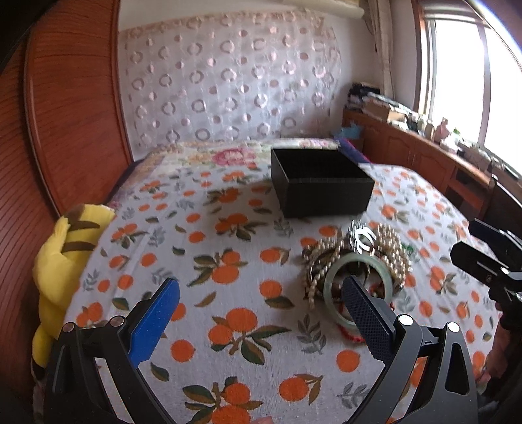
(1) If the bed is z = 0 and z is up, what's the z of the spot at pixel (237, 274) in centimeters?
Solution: 0.0
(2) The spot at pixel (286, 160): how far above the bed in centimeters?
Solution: 3.7
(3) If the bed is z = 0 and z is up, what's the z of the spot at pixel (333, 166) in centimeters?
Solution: 2.7
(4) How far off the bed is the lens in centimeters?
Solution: 16.5
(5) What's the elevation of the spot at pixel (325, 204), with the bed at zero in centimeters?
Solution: 2.1
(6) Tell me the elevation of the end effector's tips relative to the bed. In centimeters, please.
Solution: 5.6
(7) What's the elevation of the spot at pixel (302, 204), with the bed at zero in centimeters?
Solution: 2.3
